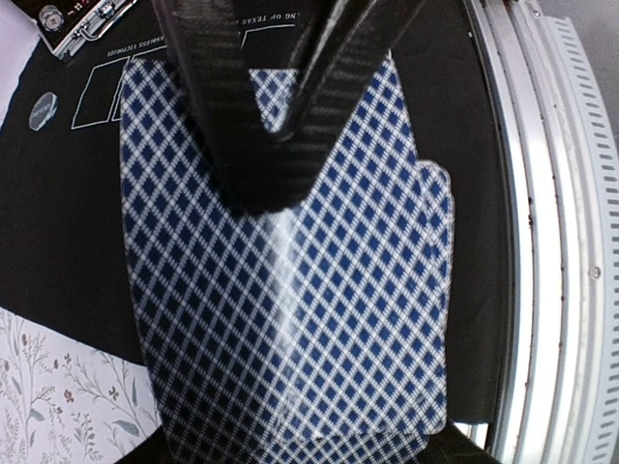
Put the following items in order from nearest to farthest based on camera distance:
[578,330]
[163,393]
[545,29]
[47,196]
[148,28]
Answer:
[163,393], [578,330], [545,29], [47,196], [148,28]

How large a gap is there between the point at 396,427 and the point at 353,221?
45 millimetres

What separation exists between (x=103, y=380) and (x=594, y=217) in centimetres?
47.8

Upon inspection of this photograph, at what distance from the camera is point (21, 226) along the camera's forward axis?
32.0cm

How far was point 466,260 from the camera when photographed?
0.690 feet

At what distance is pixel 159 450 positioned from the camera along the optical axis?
0.054 metres

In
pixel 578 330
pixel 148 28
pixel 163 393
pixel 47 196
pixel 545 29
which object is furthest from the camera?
pixel 148 28

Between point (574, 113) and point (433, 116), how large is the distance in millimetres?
149

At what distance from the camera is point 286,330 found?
61 millimetres

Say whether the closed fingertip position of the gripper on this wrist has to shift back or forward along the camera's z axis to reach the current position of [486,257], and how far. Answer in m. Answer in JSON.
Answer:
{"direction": "forward", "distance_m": 0.111}

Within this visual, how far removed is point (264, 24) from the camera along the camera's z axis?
30.0cm

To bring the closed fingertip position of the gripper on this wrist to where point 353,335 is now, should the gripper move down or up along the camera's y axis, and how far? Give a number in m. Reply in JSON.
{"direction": "up", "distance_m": 0.031}

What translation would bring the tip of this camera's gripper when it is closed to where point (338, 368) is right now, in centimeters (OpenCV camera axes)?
(0.6, -2.4, -3.3)

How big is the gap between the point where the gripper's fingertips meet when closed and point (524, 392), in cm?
21.4

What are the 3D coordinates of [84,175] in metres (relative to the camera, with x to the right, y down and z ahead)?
(-0.248, -0.059, 0.308)

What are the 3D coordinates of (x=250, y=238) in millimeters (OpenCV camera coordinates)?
(-11, 2, 62)

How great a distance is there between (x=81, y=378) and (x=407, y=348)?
0.354m

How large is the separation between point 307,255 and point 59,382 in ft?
1.266

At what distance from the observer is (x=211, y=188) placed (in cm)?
6.0

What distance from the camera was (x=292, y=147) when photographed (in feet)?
0.202

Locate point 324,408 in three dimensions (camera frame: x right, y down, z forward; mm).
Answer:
(4, 37, 60)

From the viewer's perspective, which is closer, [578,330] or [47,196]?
[578,330]

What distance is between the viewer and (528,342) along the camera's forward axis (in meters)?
0.204

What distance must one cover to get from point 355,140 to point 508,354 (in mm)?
239

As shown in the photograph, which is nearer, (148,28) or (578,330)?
(578,330)

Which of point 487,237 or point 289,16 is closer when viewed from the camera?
point 487,237

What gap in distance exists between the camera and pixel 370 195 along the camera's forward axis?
2.50 inches
